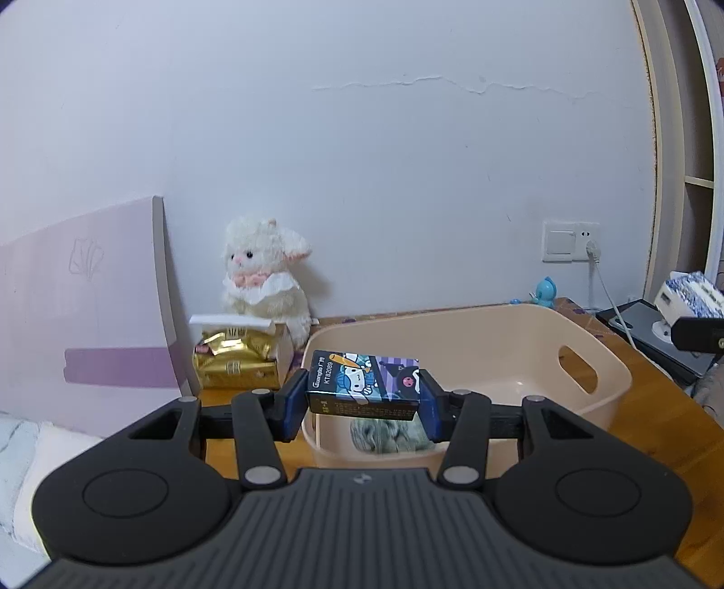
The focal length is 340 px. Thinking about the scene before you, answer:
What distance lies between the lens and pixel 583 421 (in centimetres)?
7.4

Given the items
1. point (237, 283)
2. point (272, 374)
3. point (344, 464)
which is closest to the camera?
point (344, 464)

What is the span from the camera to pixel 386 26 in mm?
490

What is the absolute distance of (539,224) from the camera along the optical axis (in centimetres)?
64.3

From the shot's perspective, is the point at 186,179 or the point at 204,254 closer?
the point at 186,179

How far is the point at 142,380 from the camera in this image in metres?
0.590

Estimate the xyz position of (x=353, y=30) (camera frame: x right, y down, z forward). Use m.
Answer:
(-0.017, -0.497, 0.491)

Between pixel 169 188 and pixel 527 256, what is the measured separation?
762 mm

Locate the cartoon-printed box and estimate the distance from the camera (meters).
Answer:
(363, 383), 0.139 meters

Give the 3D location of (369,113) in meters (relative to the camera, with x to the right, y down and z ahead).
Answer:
(0.012, -0.331, 0.555)

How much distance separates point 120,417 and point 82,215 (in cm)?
47.2

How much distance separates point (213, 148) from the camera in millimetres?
556

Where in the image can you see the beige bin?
[602,399]

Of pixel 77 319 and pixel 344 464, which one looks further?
pixel 77 319

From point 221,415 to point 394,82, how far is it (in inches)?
24.58

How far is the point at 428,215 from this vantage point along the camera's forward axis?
62.8 cm

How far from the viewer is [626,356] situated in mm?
442

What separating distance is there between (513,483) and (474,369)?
0.382m

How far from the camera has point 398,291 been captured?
678mm
